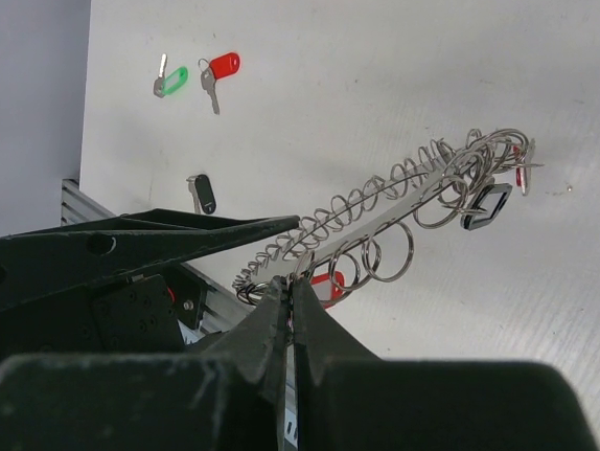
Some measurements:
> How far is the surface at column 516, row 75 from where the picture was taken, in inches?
10.9 in
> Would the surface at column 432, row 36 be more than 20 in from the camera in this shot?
no
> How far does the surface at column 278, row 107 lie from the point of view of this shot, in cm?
40.6 cm
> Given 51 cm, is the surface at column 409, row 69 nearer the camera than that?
yes
